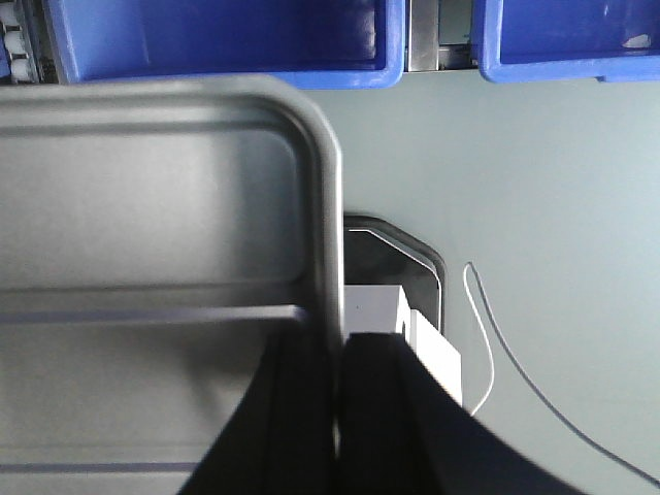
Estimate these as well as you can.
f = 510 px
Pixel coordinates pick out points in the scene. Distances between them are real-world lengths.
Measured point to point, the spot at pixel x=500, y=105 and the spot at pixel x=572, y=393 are 662mm apart.
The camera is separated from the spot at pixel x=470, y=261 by 1070mm.
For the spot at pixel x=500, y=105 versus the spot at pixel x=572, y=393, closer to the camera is the spot at pixel x=500, y=105.
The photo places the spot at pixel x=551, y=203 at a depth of 987mm.
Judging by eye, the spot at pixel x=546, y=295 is 1041mm from the camera.
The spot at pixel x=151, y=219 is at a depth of 130mm.
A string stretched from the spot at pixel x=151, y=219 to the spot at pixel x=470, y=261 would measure 1002mm.
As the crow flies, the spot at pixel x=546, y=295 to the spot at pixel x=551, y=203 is 193mm.
